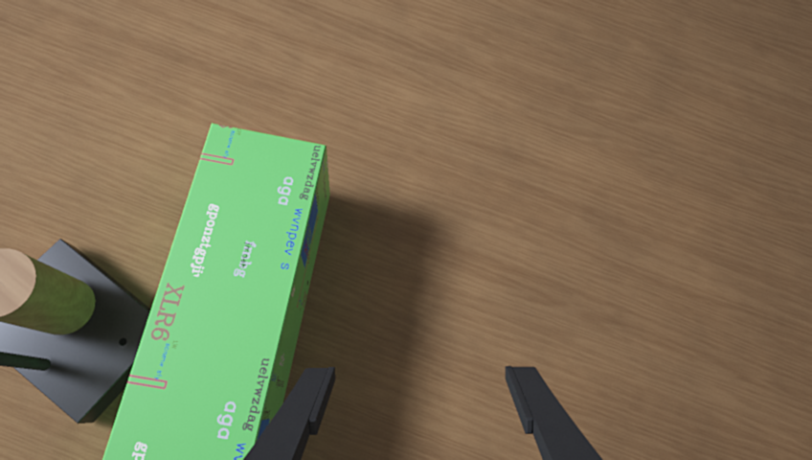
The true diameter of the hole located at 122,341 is 0.004m.
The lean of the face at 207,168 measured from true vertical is 90°.
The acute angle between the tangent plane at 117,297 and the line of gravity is 90°.
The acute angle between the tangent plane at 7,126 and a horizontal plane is 0°.
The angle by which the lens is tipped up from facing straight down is 20°.
